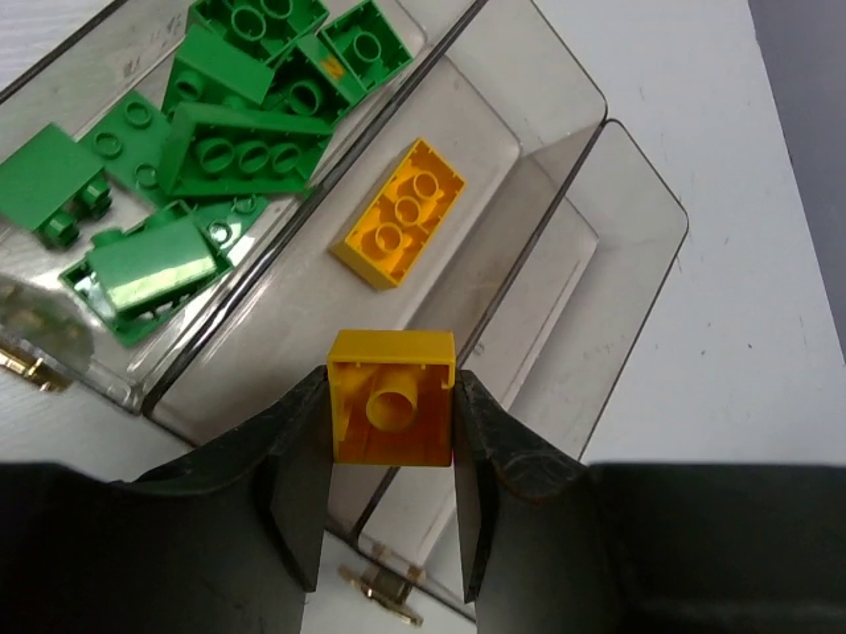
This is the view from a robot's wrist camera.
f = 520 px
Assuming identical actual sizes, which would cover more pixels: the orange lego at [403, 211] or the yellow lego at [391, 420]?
the yellow lego
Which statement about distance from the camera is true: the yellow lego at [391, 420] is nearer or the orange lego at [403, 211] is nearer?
the yellow lego is nearer
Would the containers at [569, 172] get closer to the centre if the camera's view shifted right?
yes
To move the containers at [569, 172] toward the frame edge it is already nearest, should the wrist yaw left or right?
left
